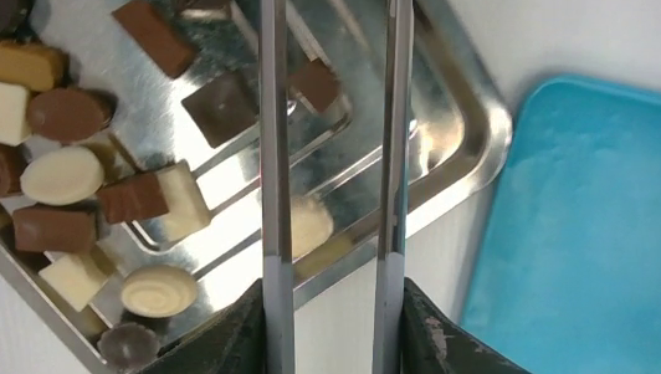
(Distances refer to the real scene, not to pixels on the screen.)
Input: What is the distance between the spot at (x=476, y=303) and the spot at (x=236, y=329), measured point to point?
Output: 0.221 m
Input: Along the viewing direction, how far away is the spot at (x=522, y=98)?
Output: 0.275 m
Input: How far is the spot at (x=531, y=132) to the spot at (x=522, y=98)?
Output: 0.018 m
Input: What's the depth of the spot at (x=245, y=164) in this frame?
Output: 0.277 m
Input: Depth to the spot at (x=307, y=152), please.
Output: 0.276 m
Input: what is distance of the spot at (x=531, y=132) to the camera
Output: 0.276 m
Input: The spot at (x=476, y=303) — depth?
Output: 0.293 m
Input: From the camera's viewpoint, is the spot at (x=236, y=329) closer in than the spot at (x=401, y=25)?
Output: yes
